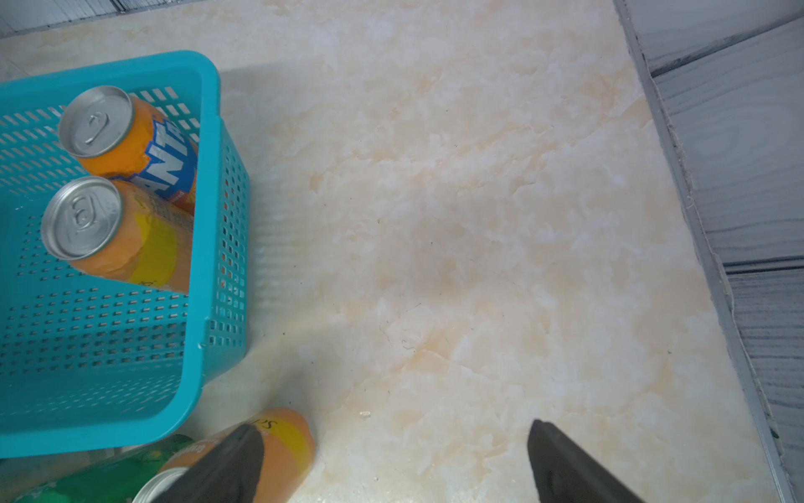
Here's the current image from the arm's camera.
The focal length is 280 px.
(1) how far till the fingertips are even with the plain green can at (110, 480)
(1) 4.1 centimeters (2) 6.7 centimeters
Solution: (1)
(2) The teal plastic basket at (113, 351) within 15 centimeters of the fingers' ends?
(1) No (2) Yes
Solution: (1)
(3) Camera view: the plain green can at (110, 480) left or right of the gripper?
(1) left (2) right
Solution: (1)
(4) Compute the left/right, up/down and forward/back components of the move to the orange can at (113, 229), in the hand frame.
(1) left: 18.0 centimeters, then down: 2.8 centimeters, then forward: 10.4 centimeters (2) left: 18.0 centimeters, then up: 2.8 centimeters, then forward: 10.4 centimeters (3) right: 18.0 centimeters, then up: 2.8 centimeters, then forward: 10.4 centimeters (4) right: 18.0 centimeters, then down: 2.8 centimeters, then forward: 10.4 centimeters
Solution: (2)
(5) In the wrist camera, up or down from the end effector centerline, how far is the plain green can at (110, 480)?
(1) up: 11.0 centimeters (2) down: 11.0 centimeters
Solution: (2)
